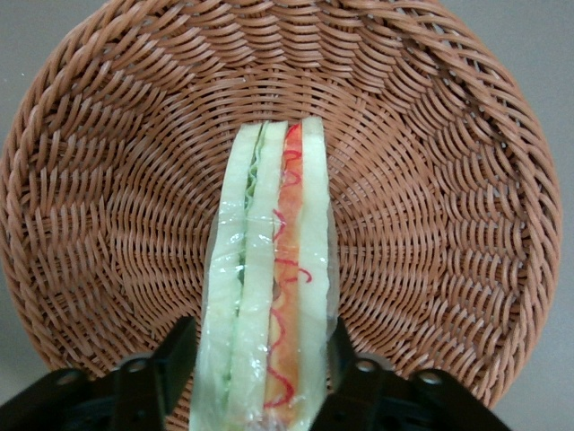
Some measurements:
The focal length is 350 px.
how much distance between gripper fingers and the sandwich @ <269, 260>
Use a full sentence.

The straight-line distance between the gripper tips and the sandwich @ <269, 260> is 42 millimetres.

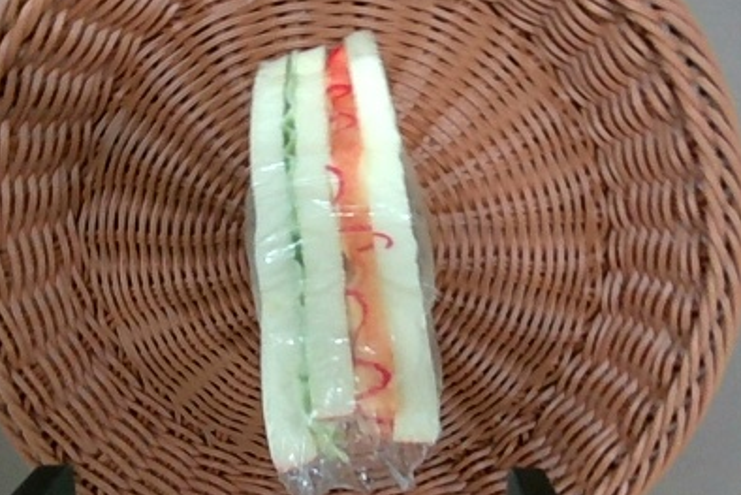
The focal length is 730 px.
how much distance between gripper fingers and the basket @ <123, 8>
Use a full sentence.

The straight-line distance between the gripper tips and the basket @ <123, 8> is 187 millimetres.

